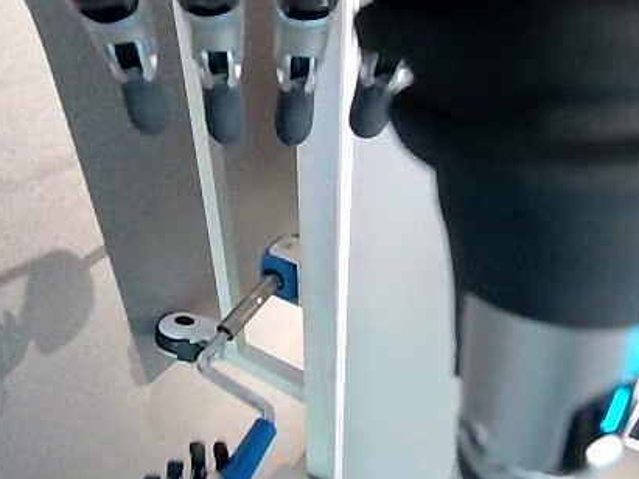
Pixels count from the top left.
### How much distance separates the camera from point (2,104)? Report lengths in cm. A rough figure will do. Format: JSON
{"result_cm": 59}

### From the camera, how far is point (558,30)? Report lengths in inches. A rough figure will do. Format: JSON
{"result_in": 2}

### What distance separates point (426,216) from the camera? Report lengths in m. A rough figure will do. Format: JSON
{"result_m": 0.32}

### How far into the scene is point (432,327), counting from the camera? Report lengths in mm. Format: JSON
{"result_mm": 345}

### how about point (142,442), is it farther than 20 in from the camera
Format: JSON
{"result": true}

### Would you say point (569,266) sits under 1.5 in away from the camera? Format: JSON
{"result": false}

